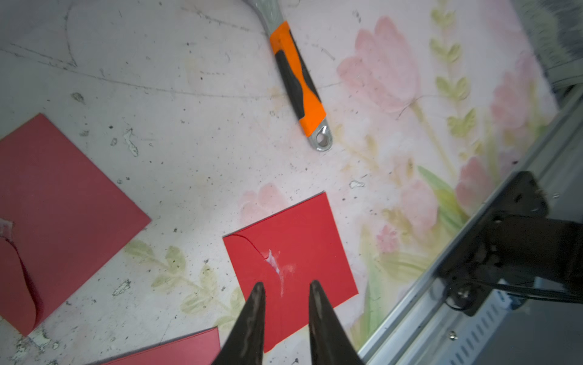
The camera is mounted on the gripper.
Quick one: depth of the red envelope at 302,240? approx. 20.7 centimetres
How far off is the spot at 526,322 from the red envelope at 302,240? approx. 34.5 centimetres
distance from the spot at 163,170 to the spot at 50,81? approx. 10.1 centimetres
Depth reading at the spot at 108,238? approx. 16.5 centimetres
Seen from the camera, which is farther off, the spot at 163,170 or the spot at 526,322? the spot at 526,322
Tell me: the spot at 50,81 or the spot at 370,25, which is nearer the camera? the spot at 50,81
